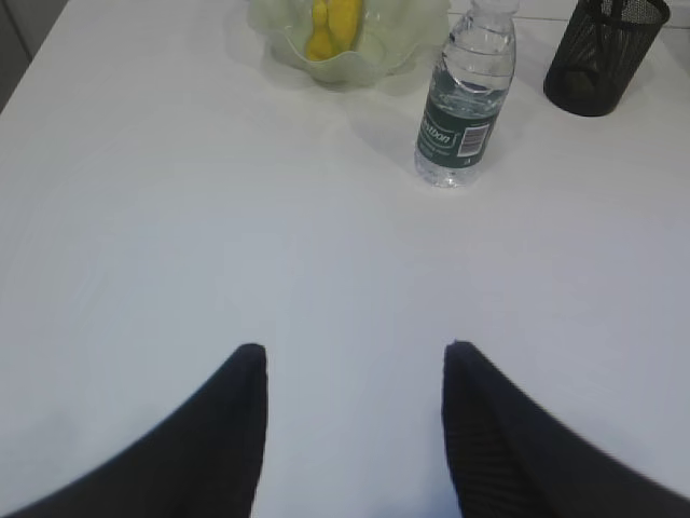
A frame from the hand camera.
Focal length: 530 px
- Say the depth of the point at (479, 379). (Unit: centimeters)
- It's roughly 9.8 centimeters from the lens.
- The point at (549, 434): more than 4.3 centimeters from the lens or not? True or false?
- True
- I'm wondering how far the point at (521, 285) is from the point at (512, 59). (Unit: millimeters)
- Approximately 170 millimeters.
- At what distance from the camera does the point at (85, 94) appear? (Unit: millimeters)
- Somewhere near 520 millimeters.
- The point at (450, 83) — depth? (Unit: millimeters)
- 399 millimeters.
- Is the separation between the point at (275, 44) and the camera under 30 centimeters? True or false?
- False
